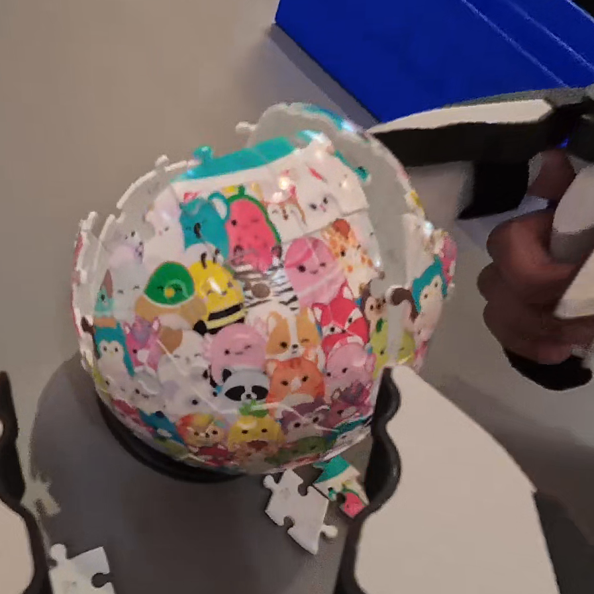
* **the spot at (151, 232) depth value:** 14.5 cm
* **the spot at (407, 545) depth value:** 7.5 cm
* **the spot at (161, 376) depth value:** 14.5 cm
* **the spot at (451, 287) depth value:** 40.1 cm
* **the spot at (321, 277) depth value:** 14.6 cm
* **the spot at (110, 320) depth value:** 14.8 cm
